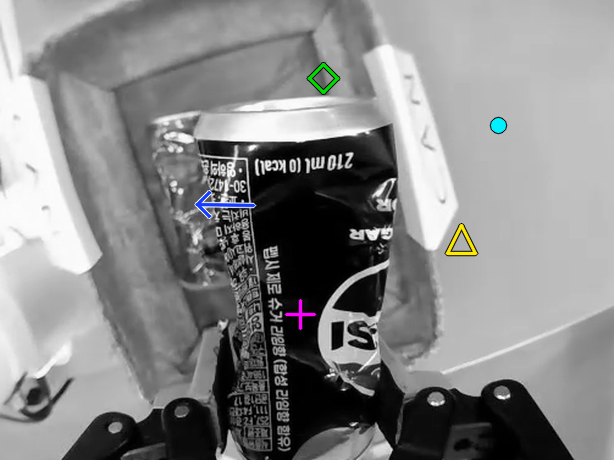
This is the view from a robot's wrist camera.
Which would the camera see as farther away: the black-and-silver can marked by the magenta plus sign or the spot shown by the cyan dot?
The spot shown by the cyan dot.
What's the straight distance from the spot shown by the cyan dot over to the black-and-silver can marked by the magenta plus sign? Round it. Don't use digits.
Thirty-three centimetres.
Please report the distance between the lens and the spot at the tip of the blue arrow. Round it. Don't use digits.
Thirty centimetres.
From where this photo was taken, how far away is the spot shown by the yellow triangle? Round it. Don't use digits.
Thirty-nine centimetres.
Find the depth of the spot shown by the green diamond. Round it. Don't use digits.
Thirty-four centimetres.
